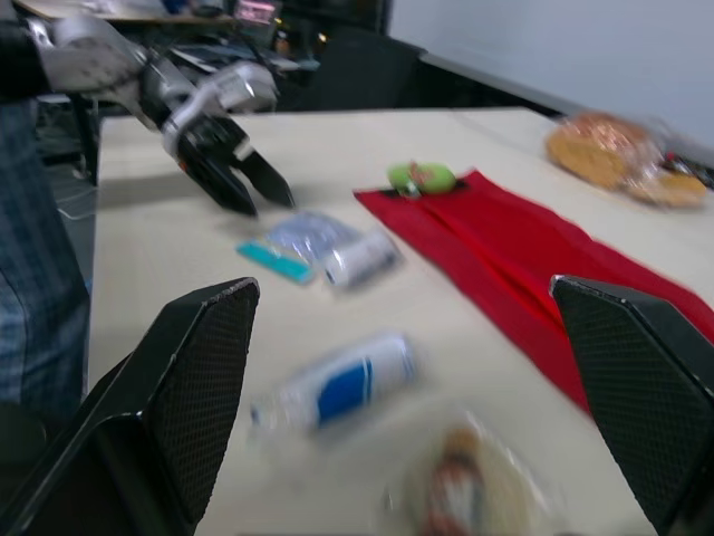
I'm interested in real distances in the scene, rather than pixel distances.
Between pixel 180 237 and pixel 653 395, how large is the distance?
1.246 ft

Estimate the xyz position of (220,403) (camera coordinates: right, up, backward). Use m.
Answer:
(-0.025, -0.024, -0.077)

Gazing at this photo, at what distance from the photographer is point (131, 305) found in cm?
31.0

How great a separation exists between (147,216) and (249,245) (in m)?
0.108

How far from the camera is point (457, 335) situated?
31.6cm

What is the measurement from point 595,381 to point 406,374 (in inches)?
7.18

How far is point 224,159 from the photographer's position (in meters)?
0.401

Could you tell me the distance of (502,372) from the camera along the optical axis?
0.288m

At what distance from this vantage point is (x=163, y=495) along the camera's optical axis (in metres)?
0.061

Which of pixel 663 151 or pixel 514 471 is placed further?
pixel 663 151

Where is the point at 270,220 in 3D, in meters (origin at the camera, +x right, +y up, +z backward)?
(-0.085, 0.046, -0.422)

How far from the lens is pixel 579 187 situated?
584mm

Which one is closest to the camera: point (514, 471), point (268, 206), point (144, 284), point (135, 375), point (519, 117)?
point (135, 375)

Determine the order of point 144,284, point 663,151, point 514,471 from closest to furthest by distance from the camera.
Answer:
point 514,471
point 144,284
point 663,151

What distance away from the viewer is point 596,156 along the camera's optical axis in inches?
22.59

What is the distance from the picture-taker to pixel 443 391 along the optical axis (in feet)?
0.886

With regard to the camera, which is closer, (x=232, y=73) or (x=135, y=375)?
(x=135, y=375)

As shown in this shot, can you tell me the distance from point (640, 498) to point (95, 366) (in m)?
0.280

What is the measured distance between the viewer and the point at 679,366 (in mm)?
62

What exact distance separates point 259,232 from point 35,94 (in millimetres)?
209

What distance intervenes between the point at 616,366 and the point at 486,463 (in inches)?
6.31

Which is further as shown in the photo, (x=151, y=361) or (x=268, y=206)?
(x=268, y=206)

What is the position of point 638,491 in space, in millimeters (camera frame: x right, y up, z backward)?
(47, -37, -72)
